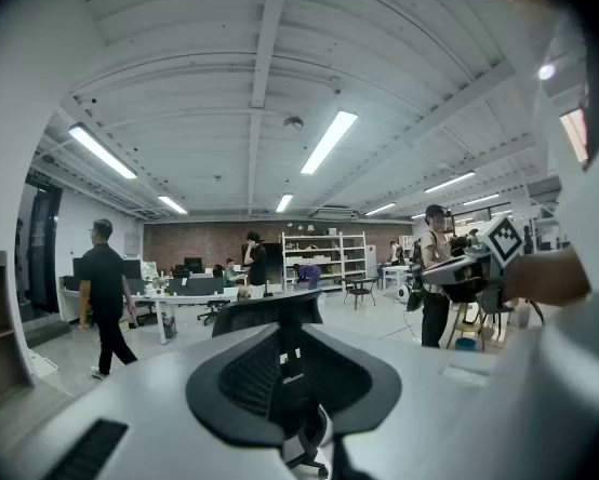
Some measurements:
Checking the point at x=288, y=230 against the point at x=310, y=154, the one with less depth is the point at x=310, y=154.
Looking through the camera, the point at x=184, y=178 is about 2.78 meters away.
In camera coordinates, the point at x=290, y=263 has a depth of 4.90 meters.
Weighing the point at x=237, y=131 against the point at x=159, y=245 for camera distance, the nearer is the point at x=237, y=131.
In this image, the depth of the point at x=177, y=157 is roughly 2.10 meters.
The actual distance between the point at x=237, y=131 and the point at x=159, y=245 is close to 4.60 meters.
